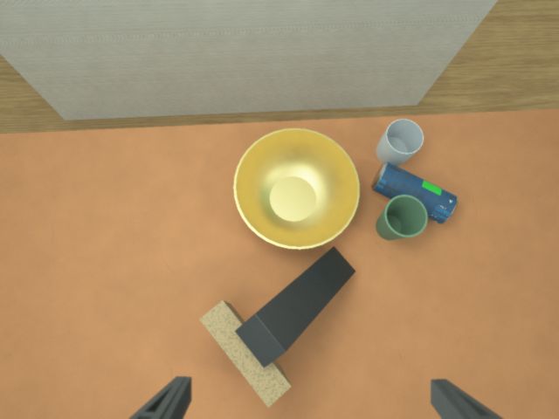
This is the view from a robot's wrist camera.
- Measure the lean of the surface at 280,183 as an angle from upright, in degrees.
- 88°
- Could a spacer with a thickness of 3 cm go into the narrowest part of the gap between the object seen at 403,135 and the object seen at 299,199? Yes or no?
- yes
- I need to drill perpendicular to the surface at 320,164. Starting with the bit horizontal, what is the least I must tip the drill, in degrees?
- 42°
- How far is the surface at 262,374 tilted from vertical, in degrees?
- 90°
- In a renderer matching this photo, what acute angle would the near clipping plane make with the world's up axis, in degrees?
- 75°
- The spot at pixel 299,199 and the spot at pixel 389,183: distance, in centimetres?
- 15 cm
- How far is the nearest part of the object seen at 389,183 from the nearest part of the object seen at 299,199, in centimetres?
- 4 cm
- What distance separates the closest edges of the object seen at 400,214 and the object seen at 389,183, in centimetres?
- 1 cm
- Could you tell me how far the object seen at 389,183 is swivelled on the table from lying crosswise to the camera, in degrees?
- 27°
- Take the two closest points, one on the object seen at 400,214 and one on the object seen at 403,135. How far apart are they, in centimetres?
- 7 cm
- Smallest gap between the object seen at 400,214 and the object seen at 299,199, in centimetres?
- 4 cm
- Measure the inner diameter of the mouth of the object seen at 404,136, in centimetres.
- 6 cm
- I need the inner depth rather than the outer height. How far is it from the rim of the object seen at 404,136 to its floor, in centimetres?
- 6 cm
